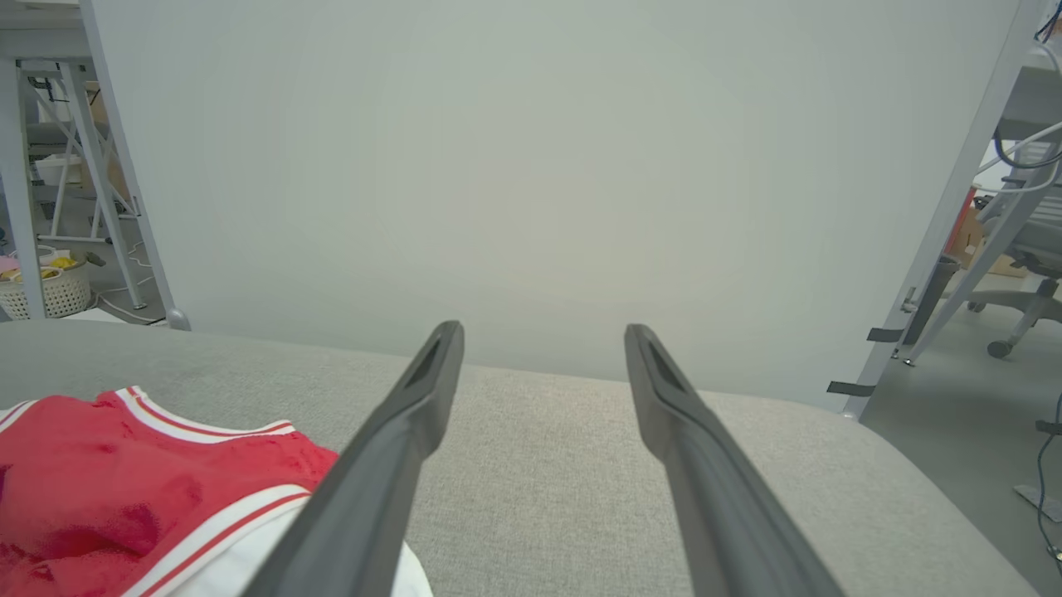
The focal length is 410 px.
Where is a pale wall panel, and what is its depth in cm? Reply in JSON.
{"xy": [531, 167], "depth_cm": 53.1}
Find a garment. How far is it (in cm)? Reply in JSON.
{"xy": [125, 489], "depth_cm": 18.7}
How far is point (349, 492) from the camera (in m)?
0.063
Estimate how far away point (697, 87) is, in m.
0.461
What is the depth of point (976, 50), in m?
0.399
